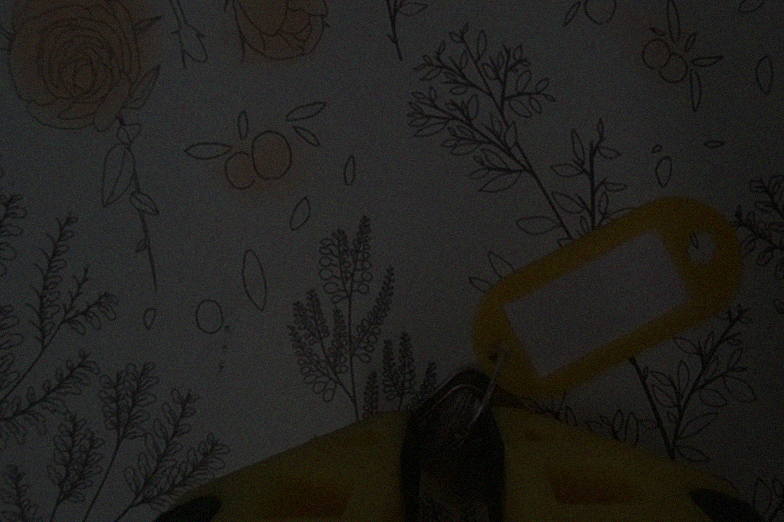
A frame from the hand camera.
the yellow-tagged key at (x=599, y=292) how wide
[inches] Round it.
1 inch
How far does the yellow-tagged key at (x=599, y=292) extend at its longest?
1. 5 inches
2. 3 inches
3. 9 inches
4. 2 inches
4
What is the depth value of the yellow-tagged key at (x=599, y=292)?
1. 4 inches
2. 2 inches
1
